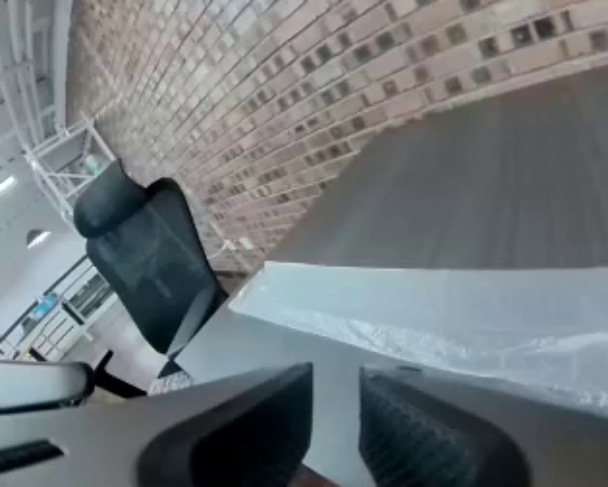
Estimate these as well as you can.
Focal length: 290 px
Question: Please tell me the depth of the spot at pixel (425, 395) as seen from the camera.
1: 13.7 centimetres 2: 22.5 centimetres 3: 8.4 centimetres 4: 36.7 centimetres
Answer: 3

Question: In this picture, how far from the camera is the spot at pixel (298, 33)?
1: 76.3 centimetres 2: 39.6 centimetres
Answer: 1

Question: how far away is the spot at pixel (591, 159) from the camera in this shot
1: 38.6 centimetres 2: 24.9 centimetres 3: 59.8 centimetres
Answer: 2

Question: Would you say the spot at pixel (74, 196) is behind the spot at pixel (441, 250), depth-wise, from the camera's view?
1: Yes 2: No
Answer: 1

